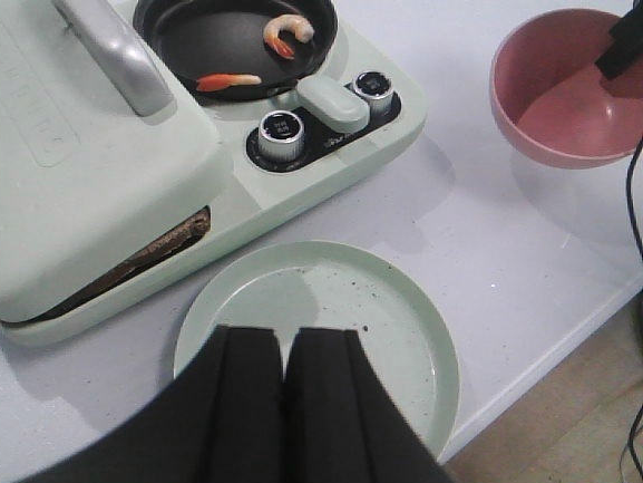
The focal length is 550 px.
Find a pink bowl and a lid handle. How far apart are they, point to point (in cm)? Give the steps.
Pink bowl: at (565, 116), depth ~ 47.1 cm
Lid handle: at (106, 36), depth ~ 30.0 cm
Gap across the image ~ 33.4 cm
Depth gap = 47.1 - 30.0 = 17.1 cm
Total distance = sqrt(gap across the image**2 + depth gap**2) = sqrt(33.4**2 + 17.1**2) = 37.5 cm
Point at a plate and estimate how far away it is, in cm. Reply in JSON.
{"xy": [288, 287], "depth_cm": 40.2}
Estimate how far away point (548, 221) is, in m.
0.450
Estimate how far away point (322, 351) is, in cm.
9.8
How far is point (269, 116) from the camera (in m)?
0.388
